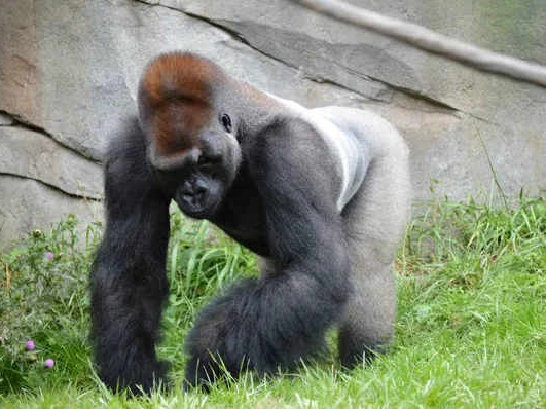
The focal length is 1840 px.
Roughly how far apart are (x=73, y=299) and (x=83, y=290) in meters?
0.08

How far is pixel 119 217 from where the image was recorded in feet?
25.2

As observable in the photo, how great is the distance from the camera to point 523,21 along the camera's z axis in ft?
38.0

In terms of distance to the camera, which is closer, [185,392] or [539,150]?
[185,392]

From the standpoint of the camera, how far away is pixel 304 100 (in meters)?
11.8

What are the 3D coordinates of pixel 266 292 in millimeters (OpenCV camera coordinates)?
(-24, 342, 7137)

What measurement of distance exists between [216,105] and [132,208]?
0.66 m

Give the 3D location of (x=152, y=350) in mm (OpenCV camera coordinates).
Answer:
(-492, 599, 7512)

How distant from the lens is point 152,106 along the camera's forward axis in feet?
23.2

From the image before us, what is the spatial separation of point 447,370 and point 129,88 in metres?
5.54

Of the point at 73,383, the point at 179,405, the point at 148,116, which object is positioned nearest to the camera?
the point at 179,405

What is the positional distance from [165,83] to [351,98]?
4.92m

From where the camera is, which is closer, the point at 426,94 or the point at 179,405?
the point at 179,405

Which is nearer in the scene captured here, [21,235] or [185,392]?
[185,392]

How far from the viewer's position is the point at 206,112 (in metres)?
7.11

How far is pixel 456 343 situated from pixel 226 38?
4107 mm

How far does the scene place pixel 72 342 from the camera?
932 centimetres

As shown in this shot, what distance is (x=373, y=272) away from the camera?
879 centimetres

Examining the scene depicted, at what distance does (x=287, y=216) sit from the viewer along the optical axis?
714 cm

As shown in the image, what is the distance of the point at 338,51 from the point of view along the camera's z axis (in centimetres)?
1175

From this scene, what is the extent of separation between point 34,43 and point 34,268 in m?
2.58

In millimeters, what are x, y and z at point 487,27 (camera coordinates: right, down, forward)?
(1353, -1117, 11545)

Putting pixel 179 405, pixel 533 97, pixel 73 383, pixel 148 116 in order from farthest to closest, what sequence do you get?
pixel 533 97
pixel 73 383
pixel 148 116
pixel 179 405
